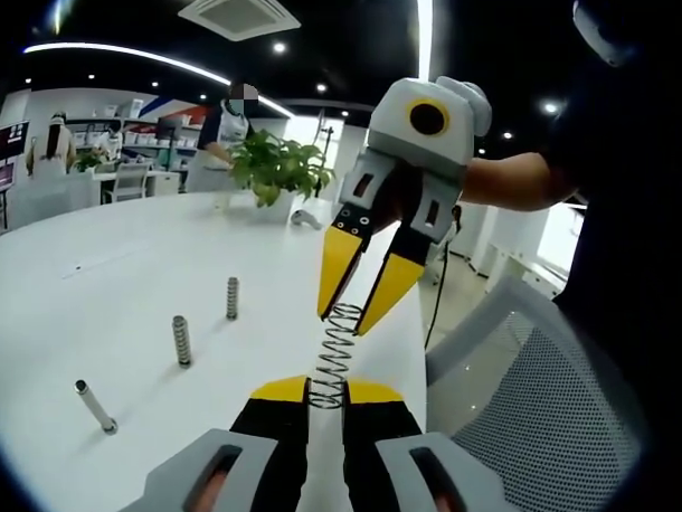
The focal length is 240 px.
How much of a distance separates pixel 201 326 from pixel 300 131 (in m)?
5.620

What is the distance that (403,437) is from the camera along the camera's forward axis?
0.174ft

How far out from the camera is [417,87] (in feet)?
0.394

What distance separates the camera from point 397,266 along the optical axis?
0.122 metres

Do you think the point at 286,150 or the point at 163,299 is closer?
the point at 163,299

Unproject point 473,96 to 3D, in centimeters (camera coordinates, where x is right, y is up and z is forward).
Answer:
(9.7, 11.7, 12.3)

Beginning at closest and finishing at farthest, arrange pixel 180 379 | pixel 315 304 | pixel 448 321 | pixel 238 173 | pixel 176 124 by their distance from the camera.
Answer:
pixel 180 379 < pixel 315 304 < pixel 238 173 < pixel 448 321 < pixel 176 124

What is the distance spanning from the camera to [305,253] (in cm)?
59.3

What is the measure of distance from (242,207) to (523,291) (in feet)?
3.455

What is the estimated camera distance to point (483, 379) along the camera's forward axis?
0.713 feet

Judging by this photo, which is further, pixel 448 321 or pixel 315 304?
pixel 448 321

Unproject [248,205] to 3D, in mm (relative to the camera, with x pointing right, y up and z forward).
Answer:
(-446, 252, 1073)

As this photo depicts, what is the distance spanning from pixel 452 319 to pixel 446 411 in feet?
8.119

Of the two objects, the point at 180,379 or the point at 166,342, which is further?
the point at 166,342

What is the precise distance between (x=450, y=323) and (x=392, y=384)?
7.811 ft

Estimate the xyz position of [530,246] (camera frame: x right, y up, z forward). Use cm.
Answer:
(357.1, 23.0, 339.2)

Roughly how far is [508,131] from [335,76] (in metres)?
3.298

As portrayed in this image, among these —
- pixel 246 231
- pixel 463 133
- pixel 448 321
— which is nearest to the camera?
pixel 463 133

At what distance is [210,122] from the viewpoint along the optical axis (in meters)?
1.127

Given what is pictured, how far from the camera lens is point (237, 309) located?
283mm

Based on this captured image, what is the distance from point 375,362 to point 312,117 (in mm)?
5756

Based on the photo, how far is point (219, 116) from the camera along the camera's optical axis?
113.0 centimetres

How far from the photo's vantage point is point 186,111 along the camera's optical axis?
3561 millimetres
